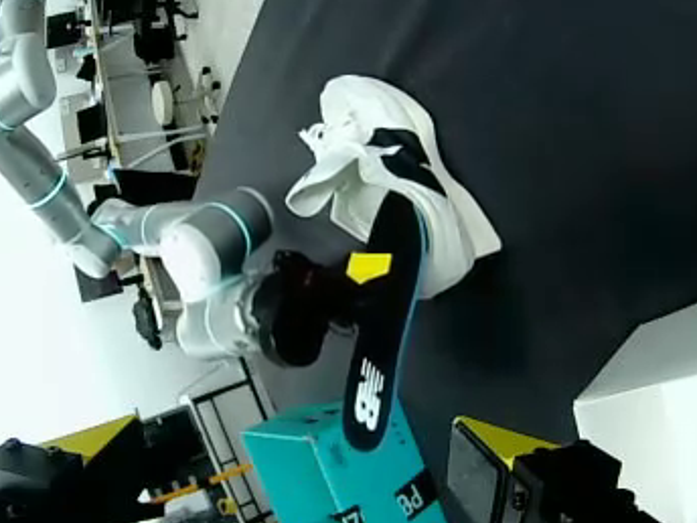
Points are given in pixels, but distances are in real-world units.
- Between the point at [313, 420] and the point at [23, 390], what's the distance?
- 308.3 cm
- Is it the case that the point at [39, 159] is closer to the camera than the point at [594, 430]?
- No
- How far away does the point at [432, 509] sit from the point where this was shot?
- 57.7 cm
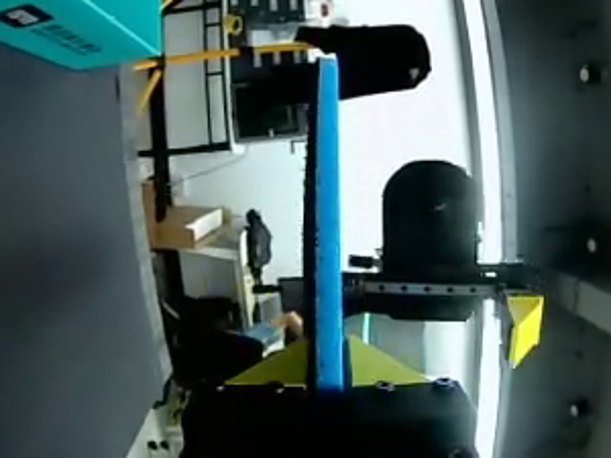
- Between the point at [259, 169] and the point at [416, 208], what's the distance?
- 299.3 cm
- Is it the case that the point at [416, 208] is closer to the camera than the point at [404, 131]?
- Yes
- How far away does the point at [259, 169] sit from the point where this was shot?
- 321.2 cm
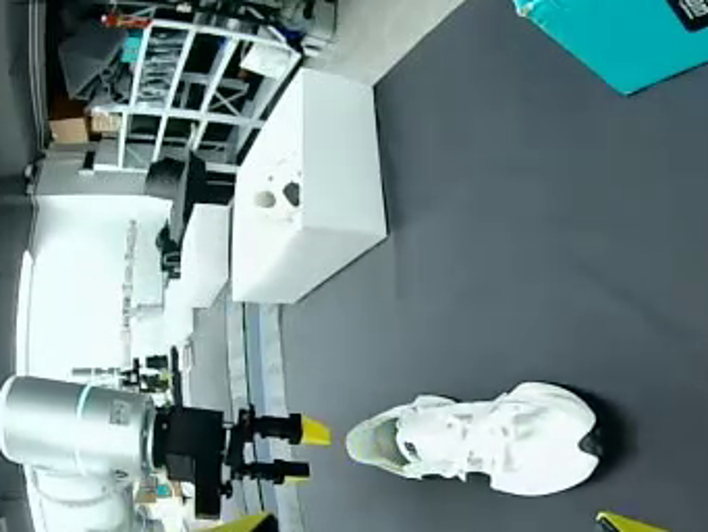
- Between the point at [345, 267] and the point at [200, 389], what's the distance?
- 168.3 cm
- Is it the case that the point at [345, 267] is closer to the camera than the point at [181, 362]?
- Yes
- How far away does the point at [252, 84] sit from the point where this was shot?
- 422.1 cm
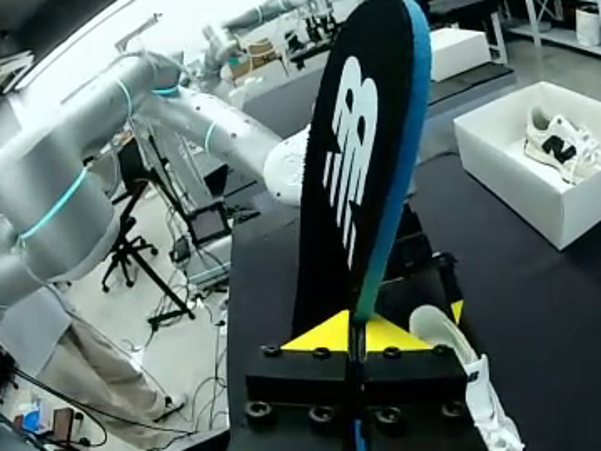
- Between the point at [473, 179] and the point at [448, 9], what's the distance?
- 304.0 cm
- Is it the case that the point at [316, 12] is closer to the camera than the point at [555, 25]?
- Yes
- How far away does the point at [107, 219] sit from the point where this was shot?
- 38.2 cm
